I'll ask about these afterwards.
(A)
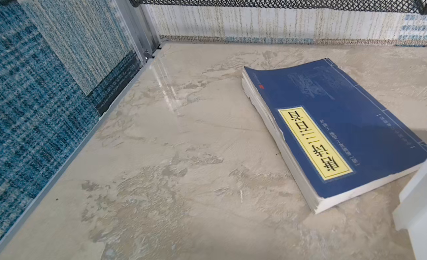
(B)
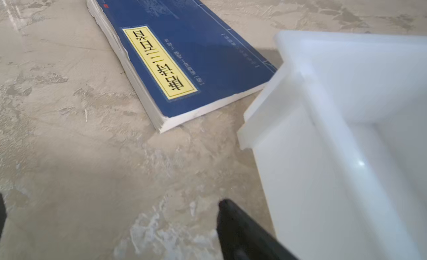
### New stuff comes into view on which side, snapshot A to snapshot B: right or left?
right

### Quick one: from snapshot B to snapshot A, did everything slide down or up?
down

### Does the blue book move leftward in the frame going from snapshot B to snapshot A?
no

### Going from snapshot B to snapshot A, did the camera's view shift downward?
no

